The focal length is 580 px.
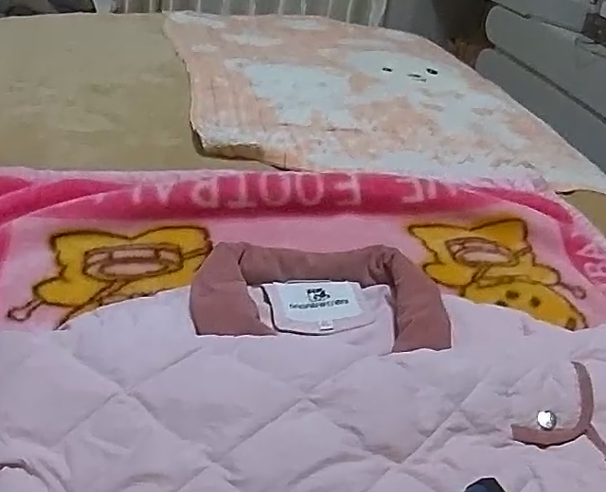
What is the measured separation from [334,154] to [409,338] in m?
0.417

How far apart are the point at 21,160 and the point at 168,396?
0.537 metres

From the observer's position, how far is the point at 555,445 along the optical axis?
0.372m

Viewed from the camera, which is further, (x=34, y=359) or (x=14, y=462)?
(x=34, y=359)

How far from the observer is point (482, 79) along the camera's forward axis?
4.546 feet

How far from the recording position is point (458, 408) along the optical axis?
37.1cm

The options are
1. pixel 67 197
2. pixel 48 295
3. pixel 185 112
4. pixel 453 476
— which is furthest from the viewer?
pixel 185 112

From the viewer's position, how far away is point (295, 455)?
12.42 inches

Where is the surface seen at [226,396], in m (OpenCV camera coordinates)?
(-0.045, 0.091, 0.341)

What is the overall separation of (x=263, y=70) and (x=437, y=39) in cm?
205.8

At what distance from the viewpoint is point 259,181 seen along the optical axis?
2.145ft

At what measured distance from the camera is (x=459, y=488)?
0.318m

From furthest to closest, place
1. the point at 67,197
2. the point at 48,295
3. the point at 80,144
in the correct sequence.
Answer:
the point at 80,144, the point at 67,197, the point at 48,295

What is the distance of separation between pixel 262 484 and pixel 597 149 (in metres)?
1.794

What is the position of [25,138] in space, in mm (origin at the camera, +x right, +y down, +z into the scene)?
(-401, -170, 783)

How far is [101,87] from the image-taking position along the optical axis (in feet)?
3.195

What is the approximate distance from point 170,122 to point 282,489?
69.5 centimetres

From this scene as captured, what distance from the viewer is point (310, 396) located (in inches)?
13.84

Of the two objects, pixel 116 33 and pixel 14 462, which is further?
pixel 116 33

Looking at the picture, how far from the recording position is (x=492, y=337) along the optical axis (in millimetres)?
501

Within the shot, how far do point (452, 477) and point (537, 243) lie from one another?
0.456 metres

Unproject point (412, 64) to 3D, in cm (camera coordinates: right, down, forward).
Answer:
(27.4, -44.4, 136.4)

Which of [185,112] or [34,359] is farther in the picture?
[185,112]
